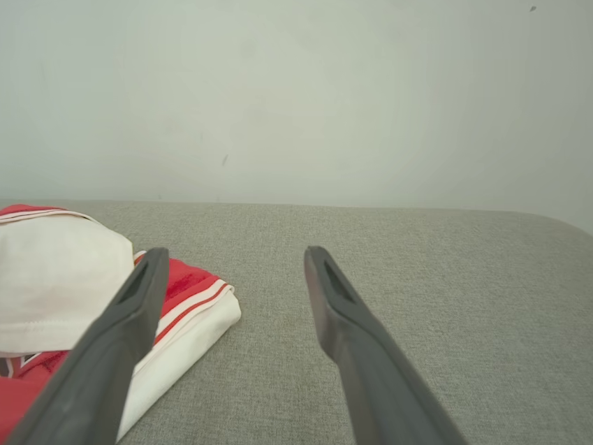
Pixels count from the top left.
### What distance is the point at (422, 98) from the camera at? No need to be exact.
around 0.46 m

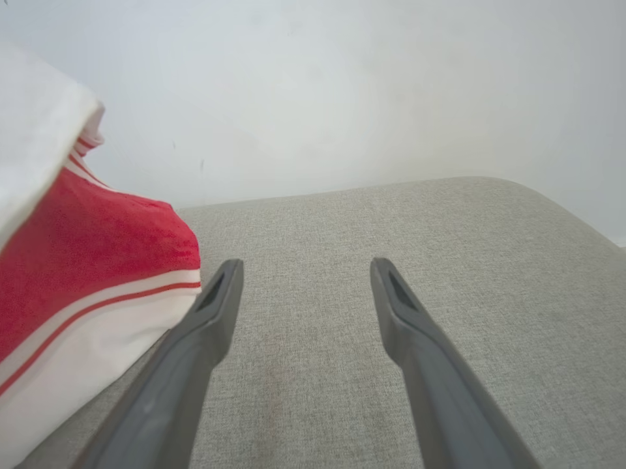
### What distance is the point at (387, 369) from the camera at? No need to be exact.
around 0.18 m

